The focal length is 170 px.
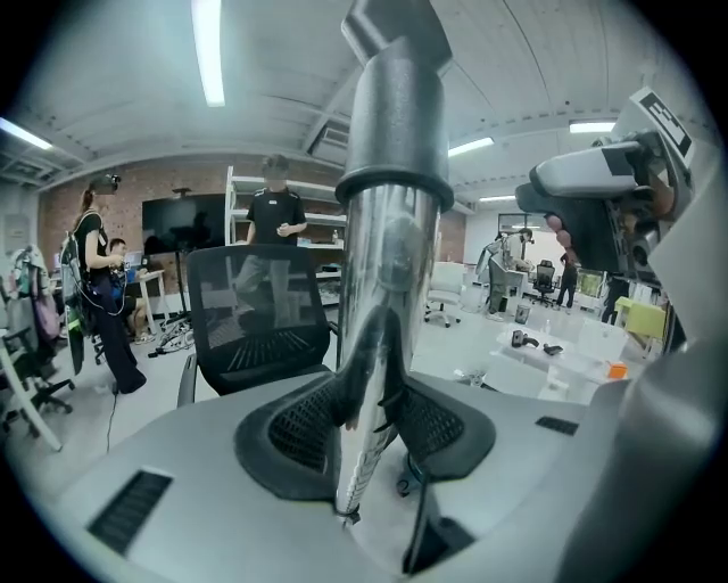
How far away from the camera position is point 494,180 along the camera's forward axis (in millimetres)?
3553

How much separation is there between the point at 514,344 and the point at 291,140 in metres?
4.303

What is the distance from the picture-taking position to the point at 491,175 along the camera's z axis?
3.370 metres

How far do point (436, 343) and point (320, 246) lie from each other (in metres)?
2.154

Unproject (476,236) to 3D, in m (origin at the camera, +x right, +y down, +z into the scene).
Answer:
(4.573, -2.139, 6.103)

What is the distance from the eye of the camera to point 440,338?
6.924 ft

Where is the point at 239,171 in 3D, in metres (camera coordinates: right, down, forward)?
(-2.067, -1.981, 2.205)

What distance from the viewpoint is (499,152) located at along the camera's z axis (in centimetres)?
232.5

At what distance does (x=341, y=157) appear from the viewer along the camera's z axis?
9.179 ft

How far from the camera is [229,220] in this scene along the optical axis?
5.863 ft

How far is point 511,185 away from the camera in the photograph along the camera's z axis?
3.244 metres

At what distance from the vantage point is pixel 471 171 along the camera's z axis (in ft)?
11.170

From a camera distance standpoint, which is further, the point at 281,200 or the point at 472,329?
the point at 472,329

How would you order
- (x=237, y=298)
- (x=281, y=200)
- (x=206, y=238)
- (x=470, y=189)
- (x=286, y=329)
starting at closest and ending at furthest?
(x=237, y=298) → (x=286, y=329) → (x=281, y=200) → (x=206, y=238) → (x=470, y=189)

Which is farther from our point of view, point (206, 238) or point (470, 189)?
point (470, 189)

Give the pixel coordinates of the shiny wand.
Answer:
(382, 297)

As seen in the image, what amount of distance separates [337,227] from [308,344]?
3077 mm

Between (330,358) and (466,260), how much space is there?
699.7 centimetres
